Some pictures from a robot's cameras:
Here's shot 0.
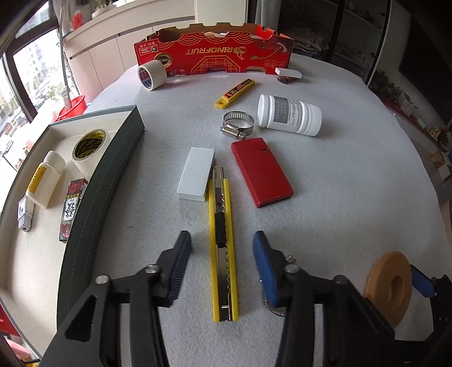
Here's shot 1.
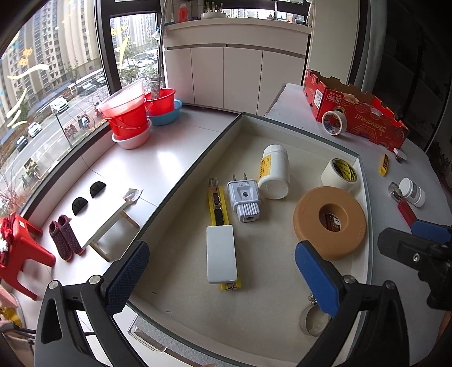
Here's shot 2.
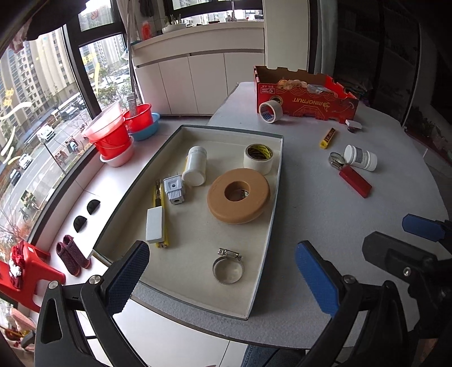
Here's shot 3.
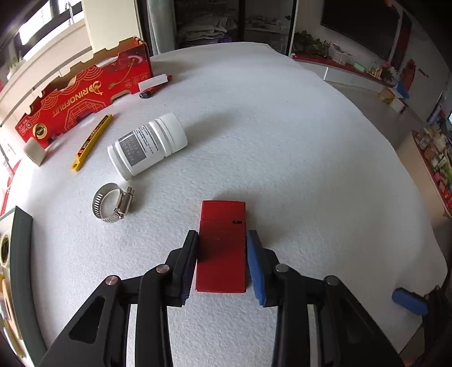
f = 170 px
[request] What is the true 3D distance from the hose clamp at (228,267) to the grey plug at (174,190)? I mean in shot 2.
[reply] 130 mm
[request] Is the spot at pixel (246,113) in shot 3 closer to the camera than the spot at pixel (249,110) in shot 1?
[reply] yes
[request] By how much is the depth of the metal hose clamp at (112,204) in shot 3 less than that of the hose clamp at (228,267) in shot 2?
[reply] 48 mm
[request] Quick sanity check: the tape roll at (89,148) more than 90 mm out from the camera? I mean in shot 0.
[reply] yes
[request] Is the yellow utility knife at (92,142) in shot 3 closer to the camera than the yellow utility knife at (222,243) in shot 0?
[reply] no
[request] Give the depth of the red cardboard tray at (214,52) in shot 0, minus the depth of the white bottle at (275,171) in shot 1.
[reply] 66 mm
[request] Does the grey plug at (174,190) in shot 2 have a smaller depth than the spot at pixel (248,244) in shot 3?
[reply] no
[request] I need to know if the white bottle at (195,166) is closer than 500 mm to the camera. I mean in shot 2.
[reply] yes
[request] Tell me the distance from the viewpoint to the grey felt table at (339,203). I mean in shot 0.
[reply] 141 mm
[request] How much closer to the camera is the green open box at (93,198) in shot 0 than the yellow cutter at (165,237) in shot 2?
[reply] 92 mm
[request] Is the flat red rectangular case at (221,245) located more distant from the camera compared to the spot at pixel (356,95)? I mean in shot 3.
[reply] no
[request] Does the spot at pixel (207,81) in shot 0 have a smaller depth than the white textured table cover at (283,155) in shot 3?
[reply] no
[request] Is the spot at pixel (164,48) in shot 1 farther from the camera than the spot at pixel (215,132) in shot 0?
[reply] yes
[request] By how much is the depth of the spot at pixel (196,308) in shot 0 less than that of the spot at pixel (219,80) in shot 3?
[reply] 148 mm
